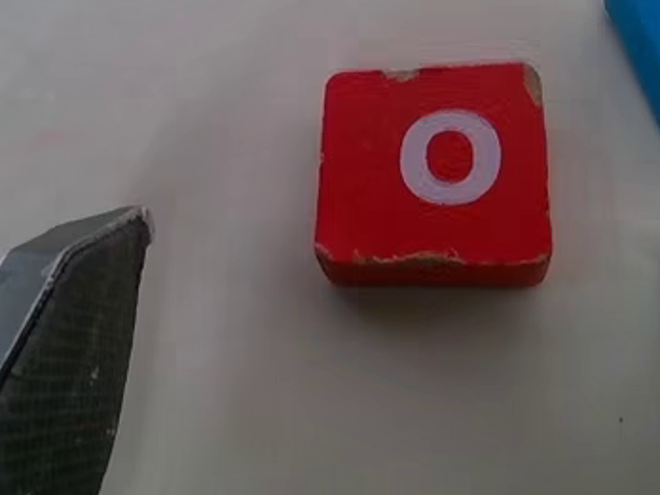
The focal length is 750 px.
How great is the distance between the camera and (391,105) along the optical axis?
0.103 meters

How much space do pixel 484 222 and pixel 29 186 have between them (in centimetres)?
7.1

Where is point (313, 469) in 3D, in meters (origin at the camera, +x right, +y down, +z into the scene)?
(-0.002, 0.028, 0.098)

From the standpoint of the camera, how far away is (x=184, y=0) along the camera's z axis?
12.5 centimetres

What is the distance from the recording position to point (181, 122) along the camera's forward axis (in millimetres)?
117

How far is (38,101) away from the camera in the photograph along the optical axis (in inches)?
4.83

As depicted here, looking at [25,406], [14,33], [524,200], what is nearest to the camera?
[25,406]

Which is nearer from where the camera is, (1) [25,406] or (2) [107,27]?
(1) [25,406]

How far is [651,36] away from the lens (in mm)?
106

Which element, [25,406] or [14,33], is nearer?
[25,406]

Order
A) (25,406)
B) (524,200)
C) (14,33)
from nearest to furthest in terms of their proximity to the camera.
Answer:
(25,406)
(524,200)
(14,33)

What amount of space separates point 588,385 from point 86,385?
6.2 cm

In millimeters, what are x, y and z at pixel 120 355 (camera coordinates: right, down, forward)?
(-26, 13, 92)

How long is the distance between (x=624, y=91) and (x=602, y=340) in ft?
0.126

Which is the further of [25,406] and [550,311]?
[550,311]

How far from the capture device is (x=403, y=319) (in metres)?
0.104

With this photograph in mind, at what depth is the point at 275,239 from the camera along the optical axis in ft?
0.359

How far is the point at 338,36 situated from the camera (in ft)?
0.391

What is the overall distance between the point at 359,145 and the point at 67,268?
0.043m

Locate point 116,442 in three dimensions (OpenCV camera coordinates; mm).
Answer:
(-29, 26, 101)

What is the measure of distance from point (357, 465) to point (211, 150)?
0.051m

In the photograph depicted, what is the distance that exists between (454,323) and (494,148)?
2.4 centimetres

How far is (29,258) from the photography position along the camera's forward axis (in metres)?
0.076
